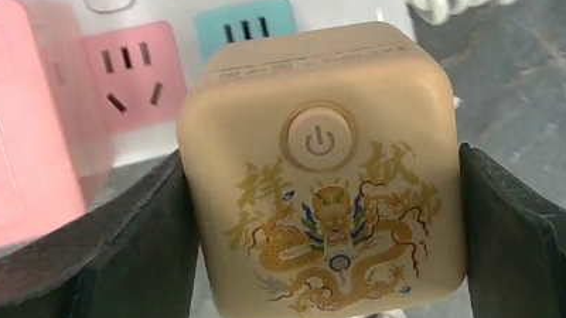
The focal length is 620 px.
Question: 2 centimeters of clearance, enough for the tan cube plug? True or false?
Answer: False

